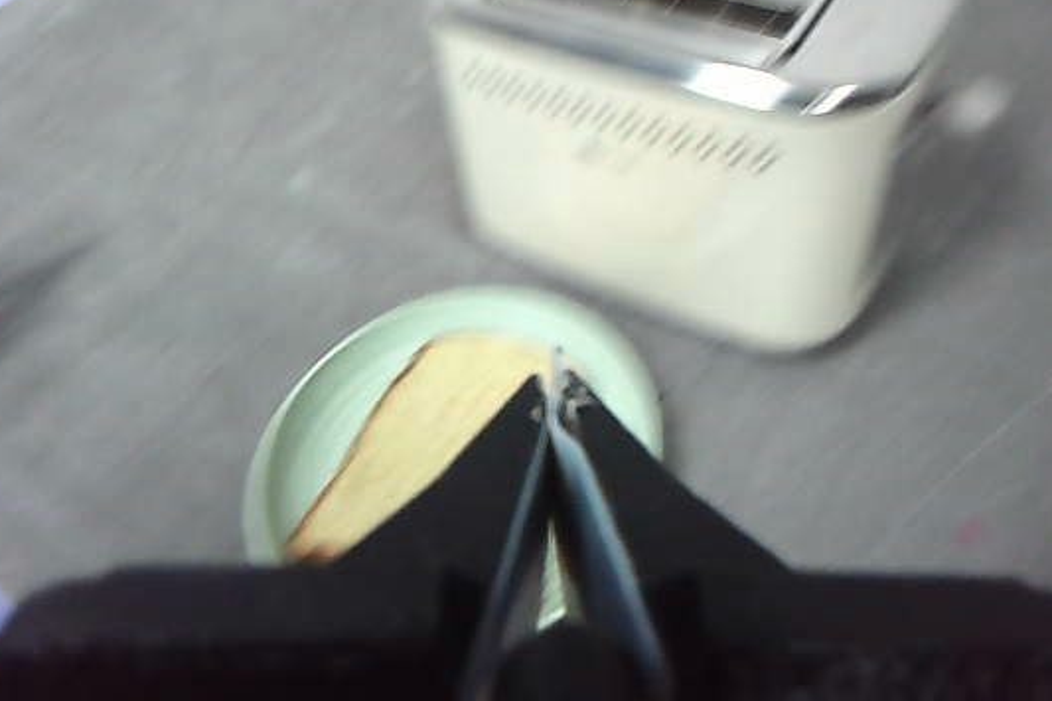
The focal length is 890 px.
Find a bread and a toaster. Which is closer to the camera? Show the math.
Bread: at (452, 386), depth ≈ 47.2 cm
Toaster: at (677, 143), depth ≈ 40.7 cm
Comparison: 40.7 < 47.2
Answer: toaster
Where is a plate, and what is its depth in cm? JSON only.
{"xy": [308, 435], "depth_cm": 47.3}
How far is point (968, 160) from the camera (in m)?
0.589
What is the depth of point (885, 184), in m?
0.413
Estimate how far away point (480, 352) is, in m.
0.487
